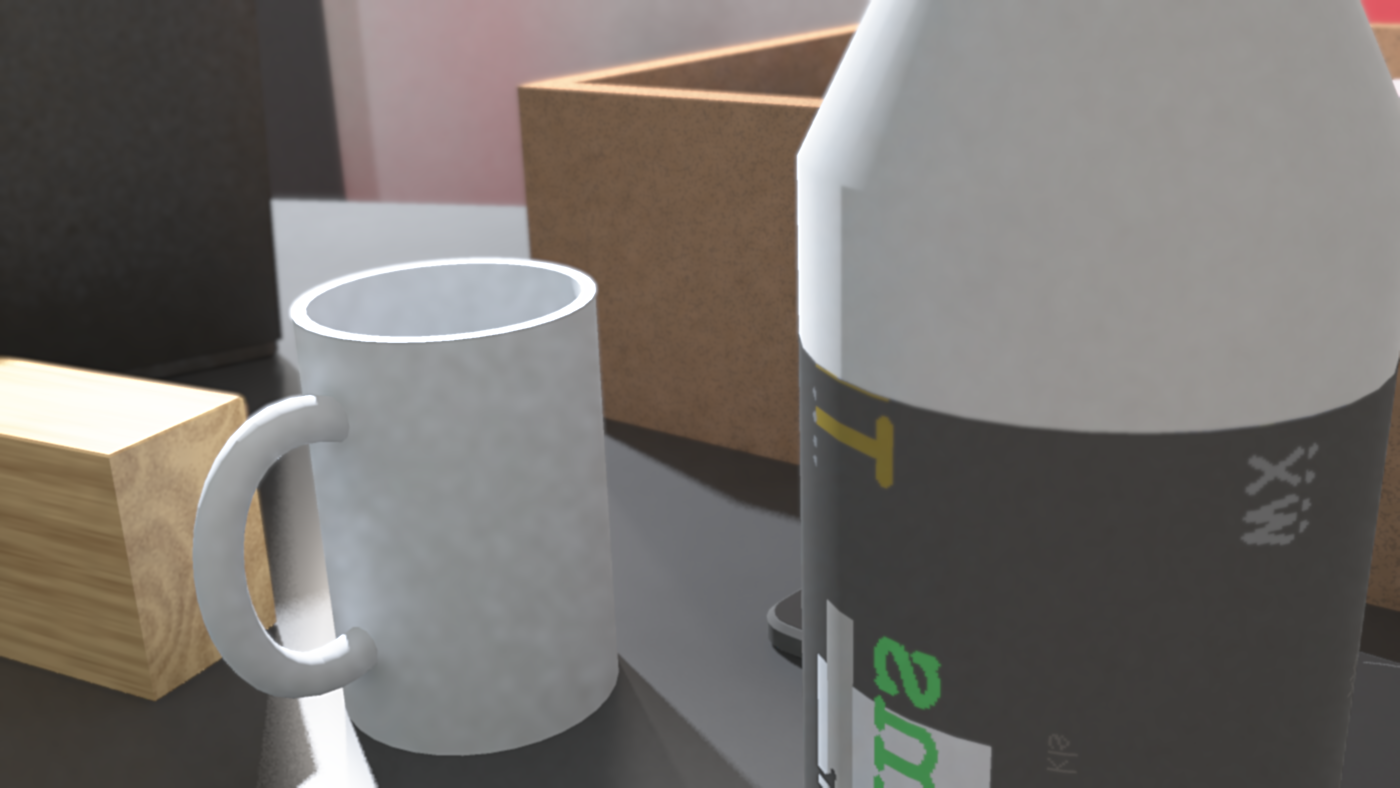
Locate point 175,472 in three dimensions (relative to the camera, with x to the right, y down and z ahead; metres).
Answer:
(-0.128, 0.019, 0.345)

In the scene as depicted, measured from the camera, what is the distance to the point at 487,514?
304 millimetres

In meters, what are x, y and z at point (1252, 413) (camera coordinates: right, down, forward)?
(0.055, 0.002, 0.140)

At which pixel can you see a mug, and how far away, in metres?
(436,507), 0.301 metres

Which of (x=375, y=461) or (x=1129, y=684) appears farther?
(x=375, y=461)

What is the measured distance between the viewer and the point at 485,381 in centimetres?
29.4

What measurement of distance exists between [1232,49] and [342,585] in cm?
24.0

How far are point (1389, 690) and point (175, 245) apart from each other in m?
0.456

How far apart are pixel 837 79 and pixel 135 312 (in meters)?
0.471

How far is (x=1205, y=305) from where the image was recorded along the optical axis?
0.444ft

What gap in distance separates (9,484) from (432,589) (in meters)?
0.119

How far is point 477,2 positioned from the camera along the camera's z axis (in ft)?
11.988

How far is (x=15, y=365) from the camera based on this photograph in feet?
1.289

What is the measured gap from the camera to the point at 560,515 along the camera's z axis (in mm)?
314

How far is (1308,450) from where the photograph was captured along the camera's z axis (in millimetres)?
144

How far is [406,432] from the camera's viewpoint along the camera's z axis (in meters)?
0.296

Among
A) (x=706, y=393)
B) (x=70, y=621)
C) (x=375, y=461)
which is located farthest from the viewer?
(x=706, y=393)

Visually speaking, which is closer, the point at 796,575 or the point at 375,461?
the point at 375,461
